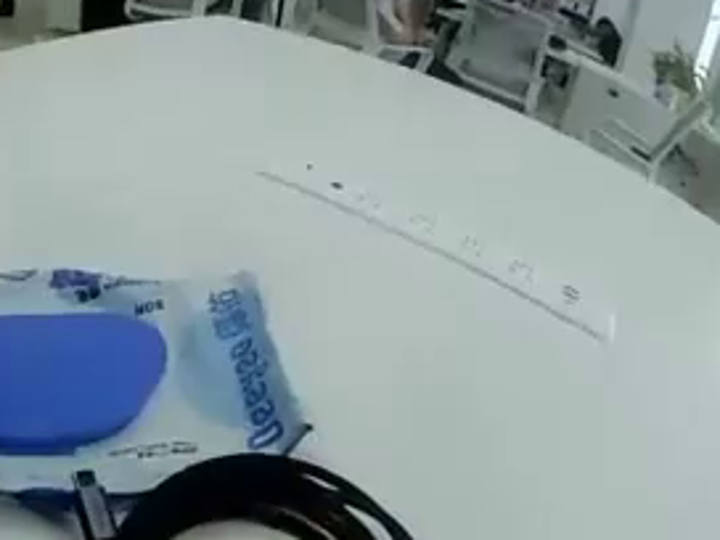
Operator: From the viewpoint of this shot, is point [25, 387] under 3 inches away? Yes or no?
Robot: no
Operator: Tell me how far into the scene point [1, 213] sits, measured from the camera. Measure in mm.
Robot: I'd say 291 millimeters.
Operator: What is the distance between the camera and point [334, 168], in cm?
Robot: It's 46.2 centimeters away.
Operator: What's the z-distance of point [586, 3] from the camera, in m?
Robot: I'd estimate 4.681 meters.
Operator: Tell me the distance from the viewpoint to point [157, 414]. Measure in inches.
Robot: It's about 7.8 inches away.
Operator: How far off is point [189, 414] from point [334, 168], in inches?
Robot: Approximately 11.8 inches.
